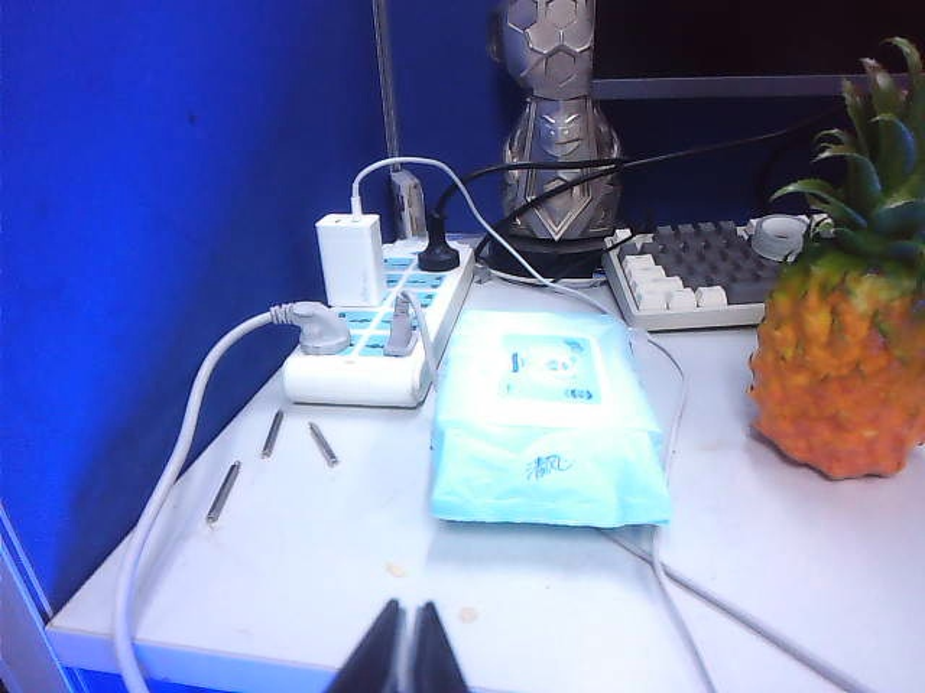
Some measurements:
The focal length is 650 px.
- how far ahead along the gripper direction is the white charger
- 41.9 cm
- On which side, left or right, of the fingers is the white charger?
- left
